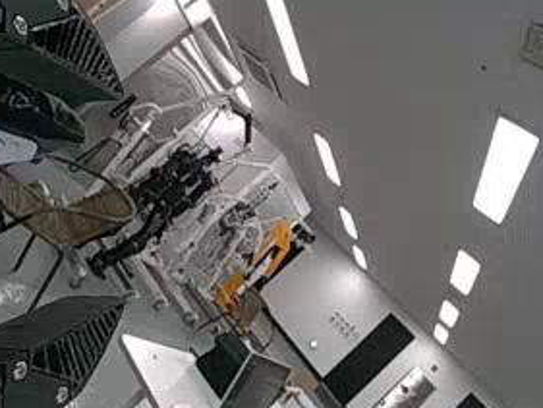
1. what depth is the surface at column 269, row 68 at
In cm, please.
541.5 centimeters
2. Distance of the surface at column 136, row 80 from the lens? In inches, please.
194.9 inches
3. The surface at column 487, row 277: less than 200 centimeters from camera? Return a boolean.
false
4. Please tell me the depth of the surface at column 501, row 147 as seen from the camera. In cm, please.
267.4 centimeters
